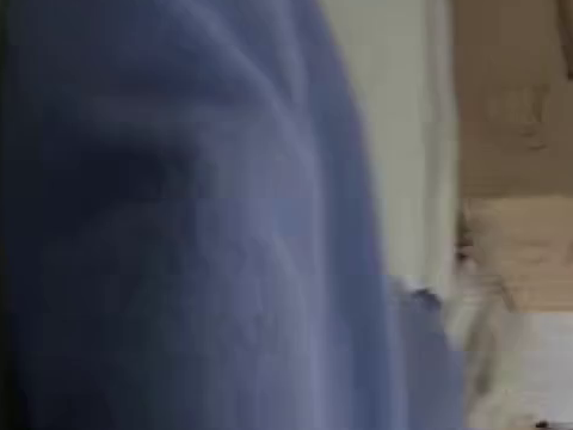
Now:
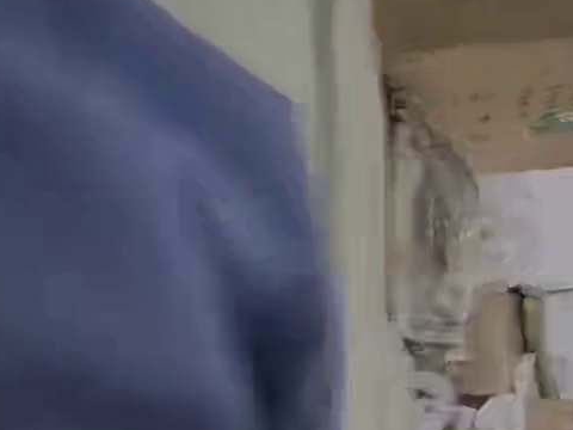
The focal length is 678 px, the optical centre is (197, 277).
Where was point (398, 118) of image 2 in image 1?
[464, 255]
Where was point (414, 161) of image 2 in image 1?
[474, 296]
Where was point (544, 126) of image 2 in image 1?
out of view
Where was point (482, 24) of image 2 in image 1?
[548, 177]
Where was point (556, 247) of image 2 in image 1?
out of view
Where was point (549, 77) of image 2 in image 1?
out of view
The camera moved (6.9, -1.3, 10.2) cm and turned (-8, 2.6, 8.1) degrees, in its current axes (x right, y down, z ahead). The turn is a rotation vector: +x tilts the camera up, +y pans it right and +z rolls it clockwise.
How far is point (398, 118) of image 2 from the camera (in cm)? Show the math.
Match in image 1: (464, 255)
Lens distortion: too large to triangulate
Estimated depth ≈ 82.3 cm
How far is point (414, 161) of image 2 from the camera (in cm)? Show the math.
Match in image 1: (474, 296)
Lens distortion: too large to triangulate
Estimated depth ≈ 79.1 cm
